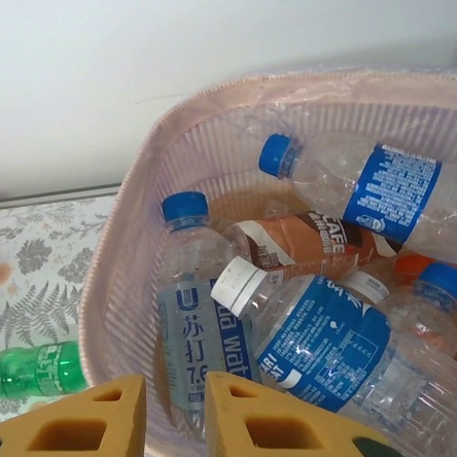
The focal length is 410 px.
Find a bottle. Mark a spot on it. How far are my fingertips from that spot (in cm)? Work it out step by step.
Where the fingertips would meet: pixel (175, 394), depth ≈ 9.4 cm
Bottle: pixel (435, 206), depth ≈ 24.1 cm
Forward = object depth − fingertip depth = 24.1 − 9.4 = 14.7 cm
Right of the fingertips ≈ 15.7 cm
Down from the fingertips ≈ -5.8 cm
Straight-line distance = √(forward² + right² + down²) = √(14.7² + 15.7² + (-5.8)²) = 22.3 cm
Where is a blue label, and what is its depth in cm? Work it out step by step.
Position in the image: (394, 185)
Opposite edges: (375, 232), (408, 153)
Size in the image = √((408 − 375)² + (232 − 153)²) = 86 px
True size ≈ 5.3 cm
Depth = focal length × true size / size in the image = 410 × 5.3 / 86 = 25.3 cm
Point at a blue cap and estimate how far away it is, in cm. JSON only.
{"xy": [441, 275], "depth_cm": 27.0}
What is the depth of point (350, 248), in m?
0.285
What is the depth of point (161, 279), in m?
0.265
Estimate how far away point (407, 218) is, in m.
0.249
